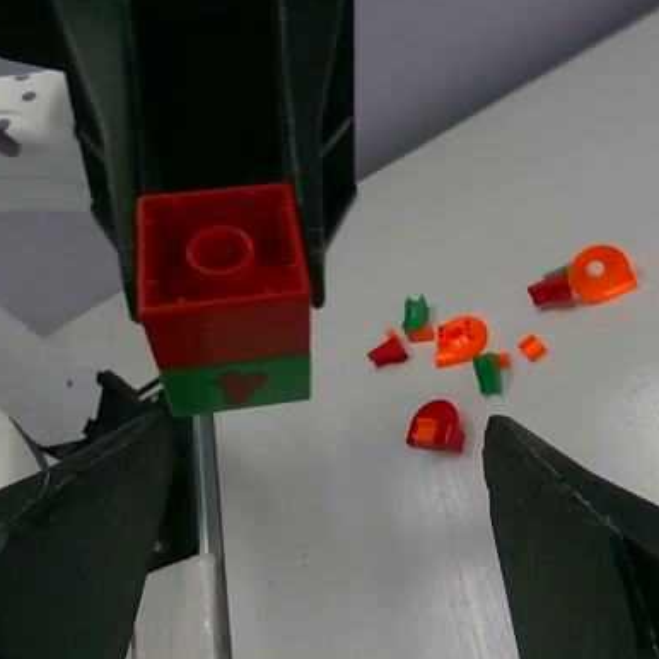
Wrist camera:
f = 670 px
If an object sitting exactly at the photo's centre swapped places with the red lego at (224, 280), which way would that object move, right or left?

left

If this photo were printed on thin paper and viewed from the printed side, on which side would the red lego at (224, 280) be: left or right?

left

After applying np.flipud to the image, which would appear higher, the red lego at (224, 280) or the green brick at (231, 386)?

the green brick

